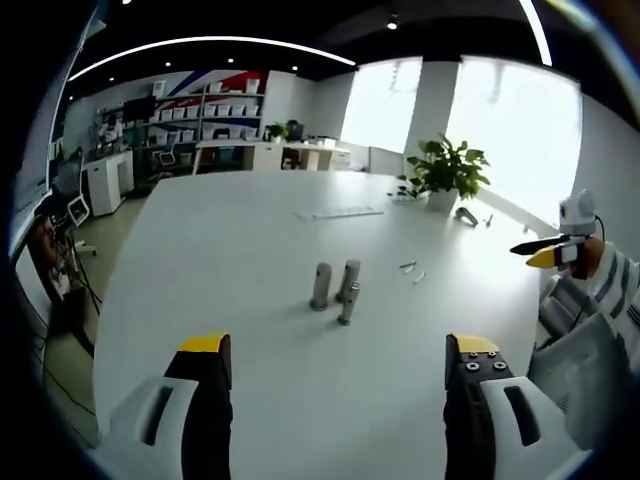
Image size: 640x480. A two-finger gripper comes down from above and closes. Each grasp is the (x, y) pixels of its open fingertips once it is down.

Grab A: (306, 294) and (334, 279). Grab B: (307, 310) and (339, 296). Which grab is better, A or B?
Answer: A

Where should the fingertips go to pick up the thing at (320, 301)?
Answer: [[306, 283], [336, 289]]

